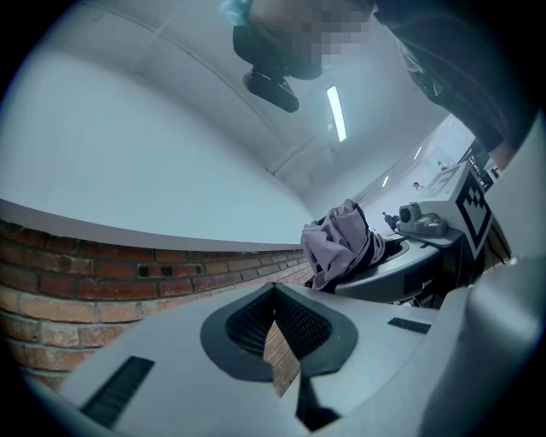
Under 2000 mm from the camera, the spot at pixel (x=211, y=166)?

Yep.

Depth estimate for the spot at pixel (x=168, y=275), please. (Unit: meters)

0.336 m.

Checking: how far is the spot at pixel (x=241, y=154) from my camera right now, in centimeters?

140.0 cm.

